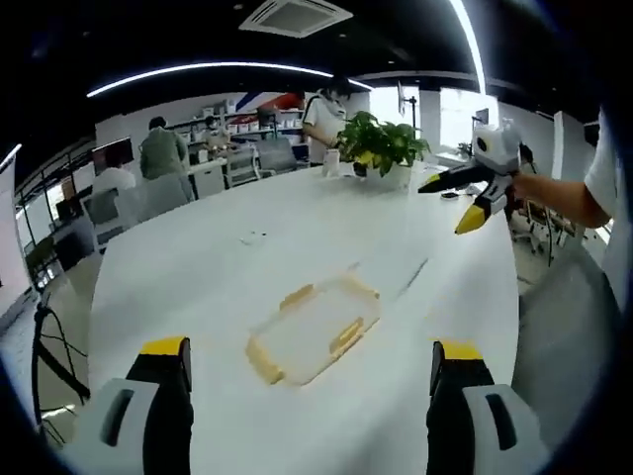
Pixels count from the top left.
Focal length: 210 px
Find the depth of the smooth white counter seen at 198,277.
around 38.6 cm

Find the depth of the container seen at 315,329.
around 27.4 cm

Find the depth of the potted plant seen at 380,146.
around 71.5 cm

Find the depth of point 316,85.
around 497.7 cm

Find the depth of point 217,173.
around 275.0 cm

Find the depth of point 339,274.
around 37.8 cm

